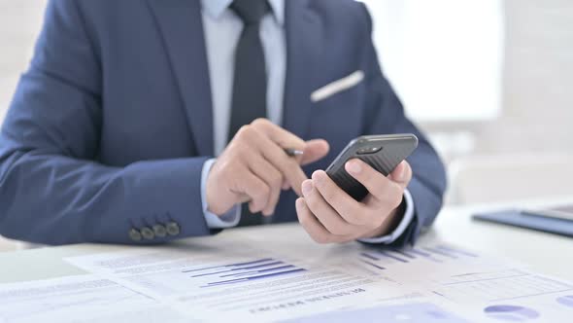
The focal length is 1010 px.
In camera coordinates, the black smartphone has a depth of 125 cm.
